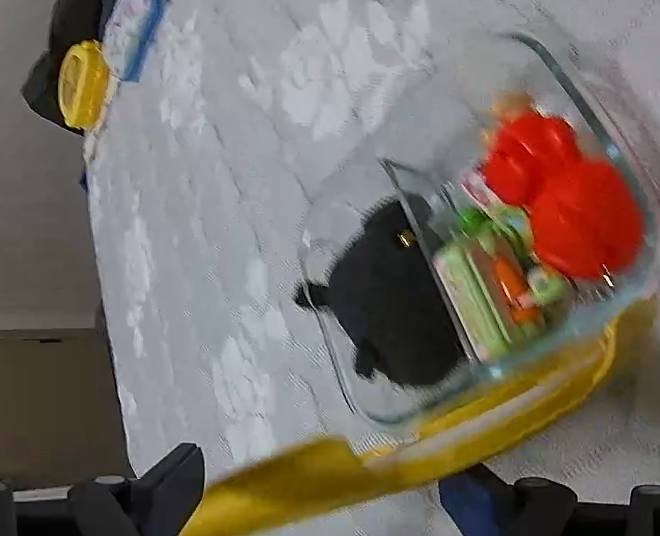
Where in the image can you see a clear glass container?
[635,179]

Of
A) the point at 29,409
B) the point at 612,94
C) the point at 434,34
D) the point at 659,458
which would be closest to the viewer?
the point at 659,458

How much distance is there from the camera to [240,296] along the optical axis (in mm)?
465

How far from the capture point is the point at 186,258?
1.808ft

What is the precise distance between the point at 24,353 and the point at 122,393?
1765 mm

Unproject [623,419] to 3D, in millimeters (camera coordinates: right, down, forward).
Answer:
(132, 64, 209)

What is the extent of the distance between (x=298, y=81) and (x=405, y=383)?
0.266 m

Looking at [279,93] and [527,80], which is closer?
[527,80]

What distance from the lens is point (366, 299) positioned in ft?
0.853

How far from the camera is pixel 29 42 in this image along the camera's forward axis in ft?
3.932

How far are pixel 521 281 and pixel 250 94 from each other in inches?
13.11

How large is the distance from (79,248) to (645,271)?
84.51 inches

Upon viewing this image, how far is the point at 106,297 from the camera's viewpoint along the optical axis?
0.778 meters

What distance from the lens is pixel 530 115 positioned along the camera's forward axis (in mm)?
219

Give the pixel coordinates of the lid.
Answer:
[288,491]

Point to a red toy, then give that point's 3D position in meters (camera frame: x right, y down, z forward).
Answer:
(564, 190), at (0.093, -0.033, 0.200)

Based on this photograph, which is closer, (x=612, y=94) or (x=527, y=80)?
(x=612, y=94)

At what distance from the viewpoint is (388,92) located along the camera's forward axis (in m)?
0.340

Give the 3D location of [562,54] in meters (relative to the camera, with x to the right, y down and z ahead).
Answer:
(0.117, -0.112, 0.242)

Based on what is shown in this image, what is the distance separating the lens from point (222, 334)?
0.486 metres
